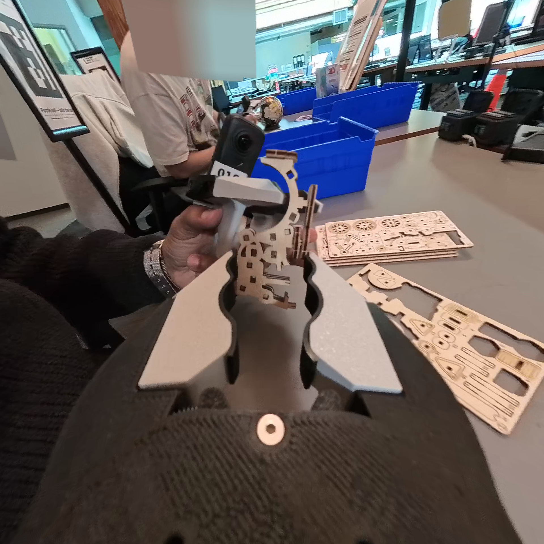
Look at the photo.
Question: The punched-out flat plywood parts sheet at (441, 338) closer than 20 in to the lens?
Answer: yes

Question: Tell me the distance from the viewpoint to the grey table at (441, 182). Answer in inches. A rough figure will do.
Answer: 17 in

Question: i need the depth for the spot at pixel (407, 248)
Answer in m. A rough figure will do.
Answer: 0.29 m

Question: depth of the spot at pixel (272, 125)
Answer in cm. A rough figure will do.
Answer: 109 cm

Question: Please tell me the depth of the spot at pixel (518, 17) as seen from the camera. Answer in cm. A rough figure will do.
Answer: 297 cm

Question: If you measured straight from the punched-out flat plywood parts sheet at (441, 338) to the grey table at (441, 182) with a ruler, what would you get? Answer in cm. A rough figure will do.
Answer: 35 cm

